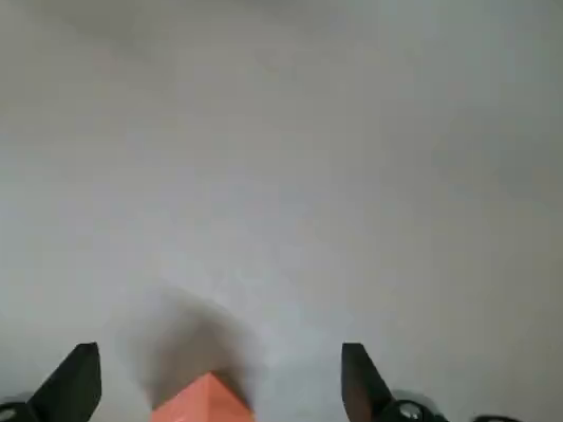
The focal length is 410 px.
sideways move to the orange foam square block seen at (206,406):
2 cm left.
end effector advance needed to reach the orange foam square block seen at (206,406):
13 cm.
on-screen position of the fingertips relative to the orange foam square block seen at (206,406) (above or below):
Above.
